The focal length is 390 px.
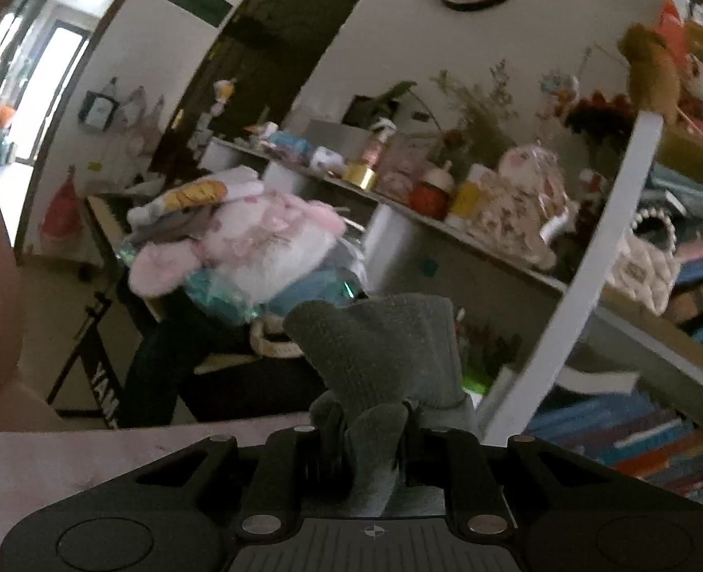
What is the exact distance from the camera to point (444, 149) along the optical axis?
0.848 meters

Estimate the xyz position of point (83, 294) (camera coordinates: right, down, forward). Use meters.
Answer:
(-1.521, 0.014, 1.801)

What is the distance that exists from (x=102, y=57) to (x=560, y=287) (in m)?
2.386

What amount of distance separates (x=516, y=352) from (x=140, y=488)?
2.372 ft

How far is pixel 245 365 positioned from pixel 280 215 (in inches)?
7.91

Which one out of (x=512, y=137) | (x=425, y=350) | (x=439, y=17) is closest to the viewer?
(x=425, y=350)

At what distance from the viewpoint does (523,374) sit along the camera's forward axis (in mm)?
473

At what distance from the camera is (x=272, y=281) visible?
1.529ft

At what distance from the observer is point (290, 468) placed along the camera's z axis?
0.248 feet

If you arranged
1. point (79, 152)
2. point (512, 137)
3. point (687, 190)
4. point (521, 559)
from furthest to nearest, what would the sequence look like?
1. point (79, 152)
2. point (512, 137)
3. point (687, 190)
4. point (521, 559)

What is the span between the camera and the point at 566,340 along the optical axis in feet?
1.469

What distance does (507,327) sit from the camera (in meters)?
0.768

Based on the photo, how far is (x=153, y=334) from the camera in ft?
1.398

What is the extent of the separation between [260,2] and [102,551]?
8.233 ft

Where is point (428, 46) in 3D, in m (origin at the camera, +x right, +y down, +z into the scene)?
(0.225, -0.757, 1.025)

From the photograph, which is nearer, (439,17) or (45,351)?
(439,17)

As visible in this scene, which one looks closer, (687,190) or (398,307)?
(398,307)

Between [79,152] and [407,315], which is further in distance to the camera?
[79,152]

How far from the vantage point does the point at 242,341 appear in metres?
0.495

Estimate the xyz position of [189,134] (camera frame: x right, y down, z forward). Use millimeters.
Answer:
(-878, -824, 1842)

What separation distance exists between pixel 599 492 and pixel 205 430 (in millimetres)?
350

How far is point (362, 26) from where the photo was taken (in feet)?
4.020

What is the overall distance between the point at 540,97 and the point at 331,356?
0.819 m
